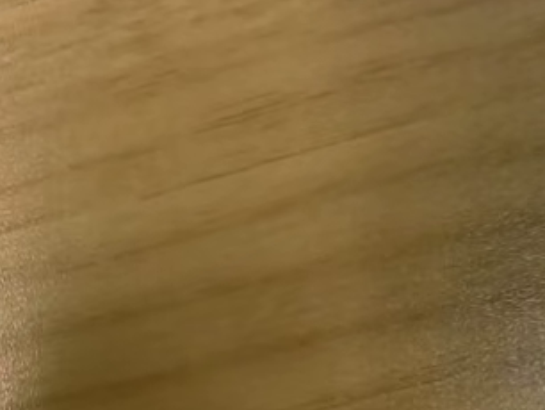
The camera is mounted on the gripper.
camera to the spot at (481,97) distance pls
Use centimetres.
9.4 centimetres
Range to the spot at (538,239)? Use centimetres.
9.8 centimetres
Give me the range from the camera to the spot at (66,47). Use centimetres.
8.4 centimetres
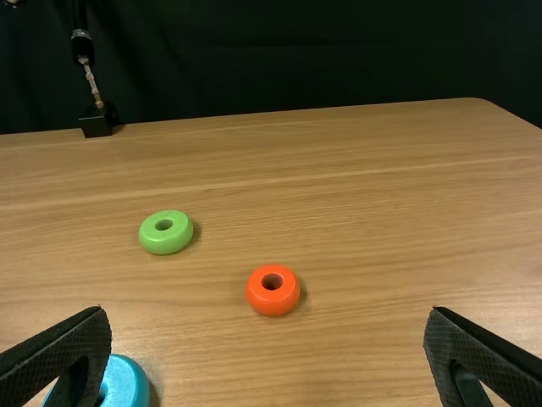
camera to the spot at (96,59) distance pls
Use centimetres.
64.5 centimetres
Range to the spot at (302,386)? Use centimetres.
21.6 centimetres
Give me the range from the camera to the spot at (12,309). Use centimetres.
27.8 centimetres
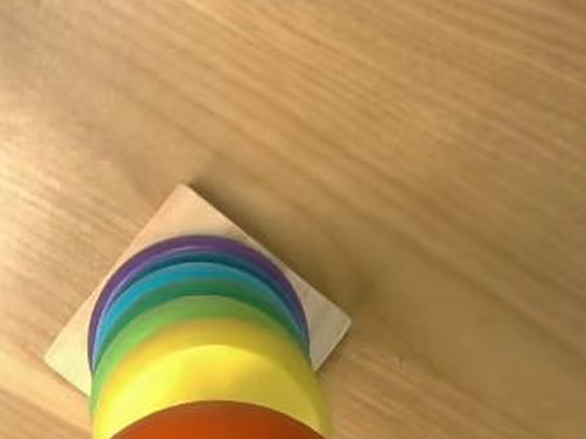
camera to the spot at (350,25) distance pls
Use centimetres.
27.3 centimetres
Range to the spot at (397,70)? Use centimetres.
27.6 centimetres
Give me the range from the camera to the spot at (105,210). Use centimetres.
26.2 centimetres
